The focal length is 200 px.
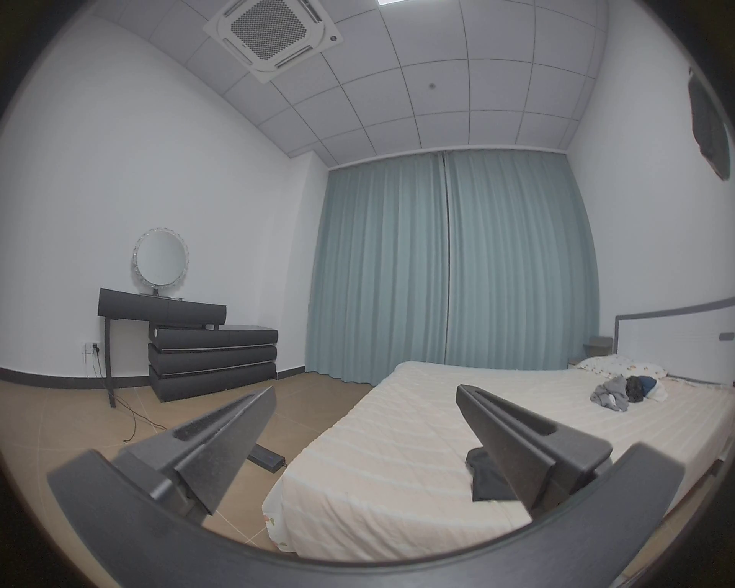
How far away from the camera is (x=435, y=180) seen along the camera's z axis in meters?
2.082

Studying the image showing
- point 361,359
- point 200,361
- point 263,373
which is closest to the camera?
point 200,361

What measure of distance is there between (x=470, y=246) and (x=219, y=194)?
101.84 inches

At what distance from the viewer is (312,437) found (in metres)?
1.009

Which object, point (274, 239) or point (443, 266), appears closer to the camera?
point (443, 266)

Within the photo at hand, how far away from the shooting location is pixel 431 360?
183.3cm

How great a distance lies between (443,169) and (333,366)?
2.680m

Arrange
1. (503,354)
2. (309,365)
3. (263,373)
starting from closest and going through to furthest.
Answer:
(503,354), (263,373), (309,365)

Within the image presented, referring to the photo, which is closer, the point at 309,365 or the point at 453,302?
the point at 453,302

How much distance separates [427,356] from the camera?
185.6 centimetres

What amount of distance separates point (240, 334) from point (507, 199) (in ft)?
9.978

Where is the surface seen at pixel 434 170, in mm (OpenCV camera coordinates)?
(823, -1502, 2102)

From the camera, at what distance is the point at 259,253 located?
2132 mm

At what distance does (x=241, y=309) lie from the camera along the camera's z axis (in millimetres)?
1917

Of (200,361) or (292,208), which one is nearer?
(200,361)

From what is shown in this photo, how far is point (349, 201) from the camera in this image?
2.475 meters

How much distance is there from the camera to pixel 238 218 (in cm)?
182.4

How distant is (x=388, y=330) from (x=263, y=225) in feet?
6.234

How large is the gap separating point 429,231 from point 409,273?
51.7cm

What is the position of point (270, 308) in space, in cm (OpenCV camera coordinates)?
(-108.6, 16.6, 209.8)

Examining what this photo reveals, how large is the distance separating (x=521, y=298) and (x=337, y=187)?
8.651ft

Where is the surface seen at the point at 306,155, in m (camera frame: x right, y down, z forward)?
(-0.821, -1.888, 2.323)

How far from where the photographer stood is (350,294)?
2262 mm
